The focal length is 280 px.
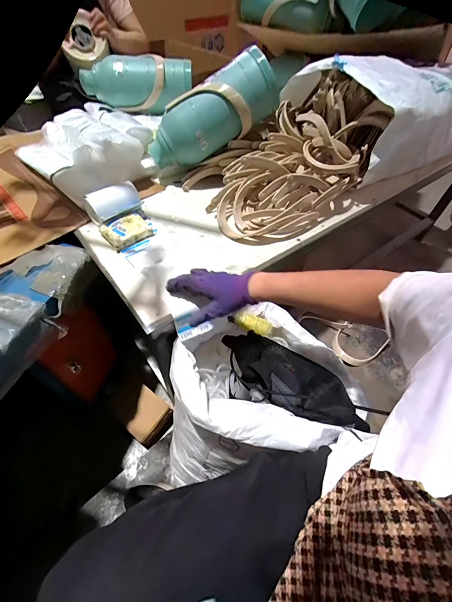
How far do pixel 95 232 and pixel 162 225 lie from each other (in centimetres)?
15.9

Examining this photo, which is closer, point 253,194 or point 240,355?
point 240,355

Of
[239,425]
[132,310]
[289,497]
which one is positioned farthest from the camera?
[132,310]

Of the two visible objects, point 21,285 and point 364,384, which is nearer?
point 21,285

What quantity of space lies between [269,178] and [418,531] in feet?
2.387

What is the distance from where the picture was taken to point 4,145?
857mm

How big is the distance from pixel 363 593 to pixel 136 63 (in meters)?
1.211

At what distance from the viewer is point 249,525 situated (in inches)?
13.94

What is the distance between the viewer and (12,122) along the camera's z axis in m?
1.076

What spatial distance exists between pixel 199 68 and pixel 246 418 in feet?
5.210

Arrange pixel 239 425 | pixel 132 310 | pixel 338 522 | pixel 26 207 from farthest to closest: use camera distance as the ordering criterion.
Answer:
pixel 26 207 > pixel 132 310 > pixel 239 425 > pixel 338 522

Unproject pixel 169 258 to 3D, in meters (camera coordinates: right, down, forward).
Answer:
(-0.123, -0.092, 0.608)

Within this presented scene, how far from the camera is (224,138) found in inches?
29.21

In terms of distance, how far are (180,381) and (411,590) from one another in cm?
40.2

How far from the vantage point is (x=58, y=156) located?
0.790 meters

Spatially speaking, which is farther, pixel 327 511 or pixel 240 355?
pixel 240 355

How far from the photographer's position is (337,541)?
306 mm

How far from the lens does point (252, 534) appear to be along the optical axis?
34.6cm

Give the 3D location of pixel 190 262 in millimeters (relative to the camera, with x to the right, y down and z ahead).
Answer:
(-78, -85, 613)

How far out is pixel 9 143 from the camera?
34.11 inches

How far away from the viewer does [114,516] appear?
2.356 ft

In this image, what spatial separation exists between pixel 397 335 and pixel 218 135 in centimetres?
64.8

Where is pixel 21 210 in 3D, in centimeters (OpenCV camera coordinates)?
(-52.6, -23.3, 71.9)
